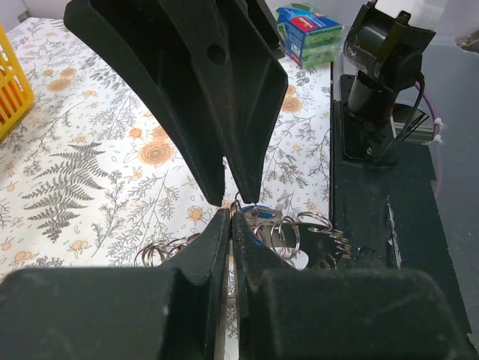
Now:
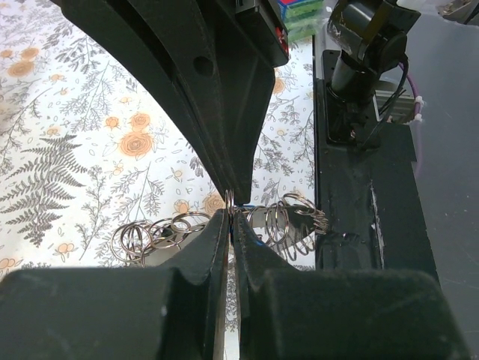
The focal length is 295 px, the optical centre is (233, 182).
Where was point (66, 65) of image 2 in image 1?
[99, 83]
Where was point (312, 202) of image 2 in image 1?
[326, 214]
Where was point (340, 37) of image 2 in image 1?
[355, 58]
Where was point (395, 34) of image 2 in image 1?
[409, 52]
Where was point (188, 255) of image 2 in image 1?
on the gripper
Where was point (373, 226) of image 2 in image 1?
[389, 241]
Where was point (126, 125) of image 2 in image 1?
[148, 136]
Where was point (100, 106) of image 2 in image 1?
[126, 118]
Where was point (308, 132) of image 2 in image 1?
[324, 148]
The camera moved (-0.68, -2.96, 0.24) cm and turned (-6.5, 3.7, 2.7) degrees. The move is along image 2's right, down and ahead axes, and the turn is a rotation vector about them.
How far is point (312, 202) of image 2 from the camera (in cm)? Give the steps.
Same point in image 1: (326, 214)
Lens distortion: small
With the camera's turn undone = (326, 214) rotated by (6.5, -3.7, -2.7) degrees = (306, 176)
Shift in y = 176 - 202 = -26 px
Pixels from centre = 176 - 182 = -6 px
Depth = (focal length * move down - pixels from centre * move ahead) / shift = (295 * (-2.96) - (-6) * 0.24) / (-26) = (-873.2 - (-1.44)) / (-26) = -871.76 / (-26) = 33.5 cm
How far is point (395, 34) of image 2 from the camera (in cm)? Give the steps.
Same point in image 1: (409, 52)
Lens distortion: small
With the camera's turn undone = (409, 52) rotated by (6.5, -3.7, -2.7) degrees = (386, 7)
Shift in y = 7 - 34 = -27 px
Pixels from centre = 7 - 182 = -175 px
Depth = (focal length * move down - pixels from centre * move ahead) / shift = (295 * (-2.96) - (-175) * 0.24) / (-27) = (-873.2 - (-42)) / (-27) = -831.2 / (-27) = 30.8 cm
